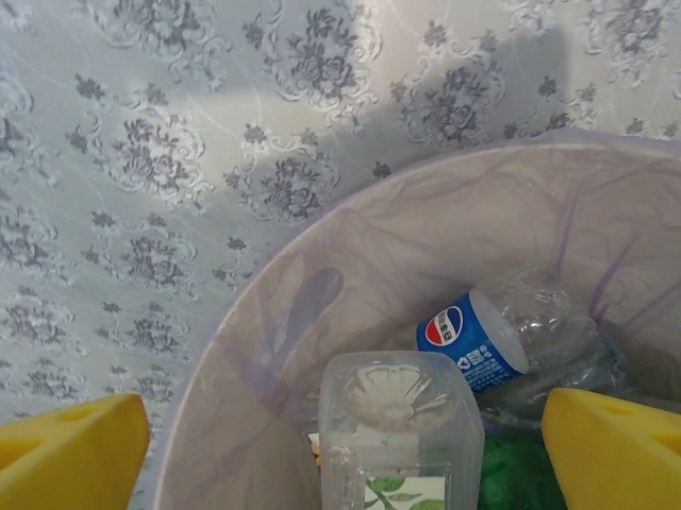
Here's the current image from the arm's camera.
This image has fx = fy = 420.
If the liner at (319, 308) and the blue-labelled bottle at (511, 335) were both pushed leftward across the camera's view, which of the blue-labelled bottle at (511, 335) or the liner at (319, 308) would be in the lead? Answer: the liner
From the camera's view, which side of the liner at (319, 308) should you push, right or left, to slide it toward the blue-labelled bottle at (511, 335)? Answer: left
